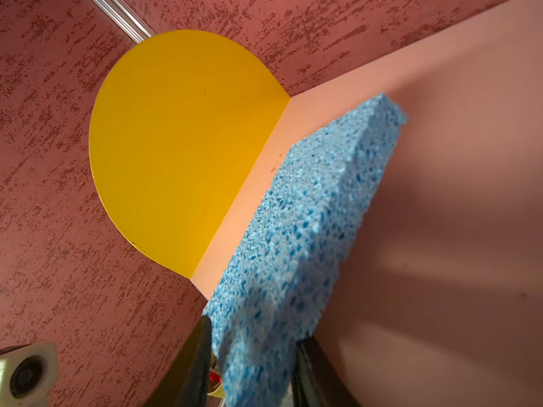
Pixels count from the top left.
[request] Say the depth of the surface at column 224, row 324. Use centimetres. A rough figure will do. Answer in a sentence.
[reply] Measured from the camera, the surface at column 224, row 324 is 10 cm away.
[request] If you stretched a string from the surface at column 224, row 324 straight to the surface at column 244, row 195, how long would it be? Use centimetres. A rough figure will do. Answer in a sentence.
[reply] distance from the surface at column 224, row 324 to the surface at column 244, row 195 is roughly 12 cm
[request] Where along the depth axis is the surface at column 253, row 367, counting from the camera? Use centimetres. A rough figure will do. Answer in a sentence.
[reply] The surface at column 253, row 367 is at a depth of 7 cm.
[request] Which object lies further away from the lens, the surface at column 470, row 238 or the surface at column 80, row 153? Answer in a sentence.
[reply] For the surface at column 470, row 238 versus the surface at column 80, row 153, the deeper object is the surface at column 80, row 153.
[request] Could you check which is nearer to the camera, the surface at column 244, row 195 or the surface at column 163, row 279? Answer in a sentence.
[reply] Looking at the surface at column 244, row 195 and the surface at column 163, row 279, what sits nearer the lens is the surface at column 244, row 195.
